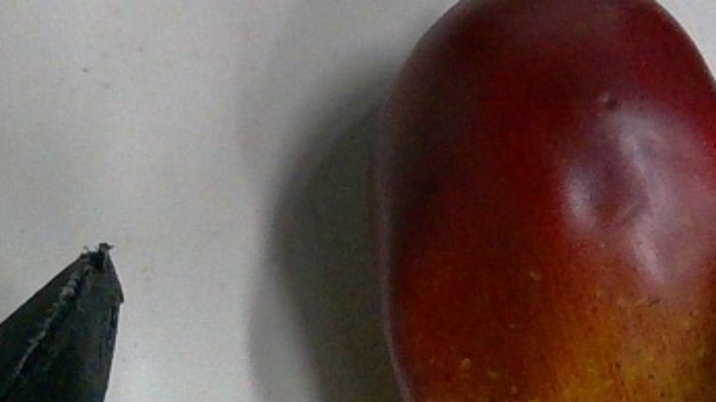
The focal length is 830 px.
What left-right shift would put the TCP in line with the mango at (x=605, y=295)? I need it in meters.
0.020 meters to the right
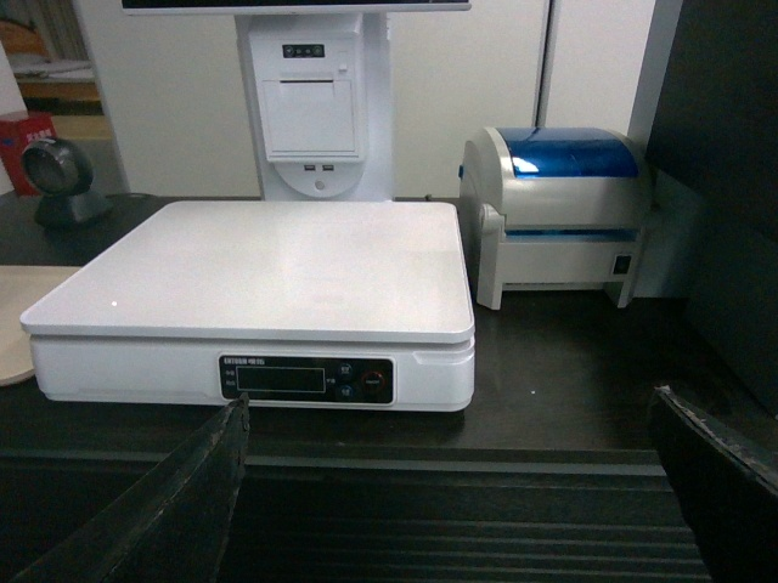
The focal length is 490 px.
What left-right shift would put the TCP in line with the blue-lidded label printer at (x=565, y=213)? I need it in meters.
0.149 meters to the right
